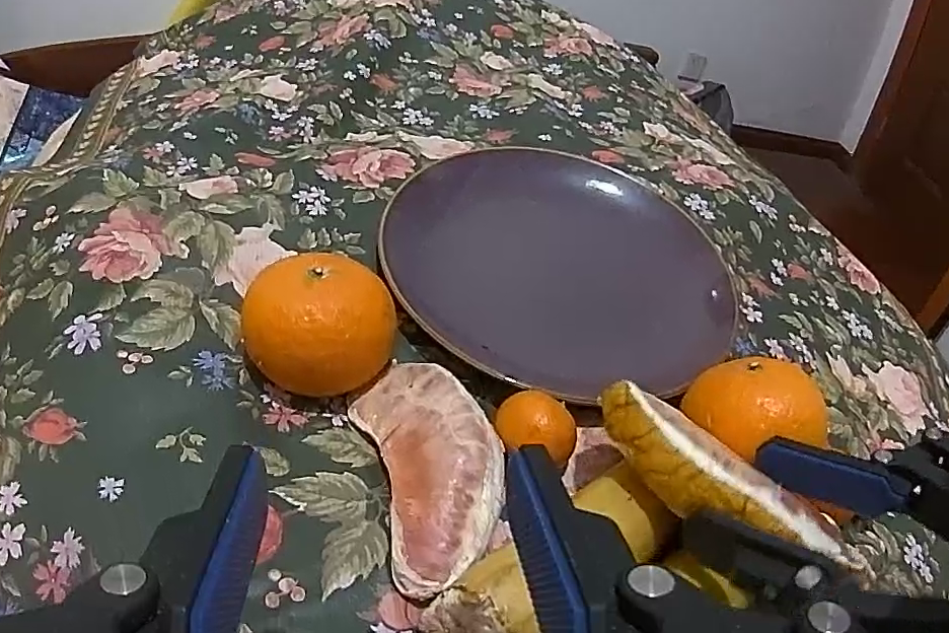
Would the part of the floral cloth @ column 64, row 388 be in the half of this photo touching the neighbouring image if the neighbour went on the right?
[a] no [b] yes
a

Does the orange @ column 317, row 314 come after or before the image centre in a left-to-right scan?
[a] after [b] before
b

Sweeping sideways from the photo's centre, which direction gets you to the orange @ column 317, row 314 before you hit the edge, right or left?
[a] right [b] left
b

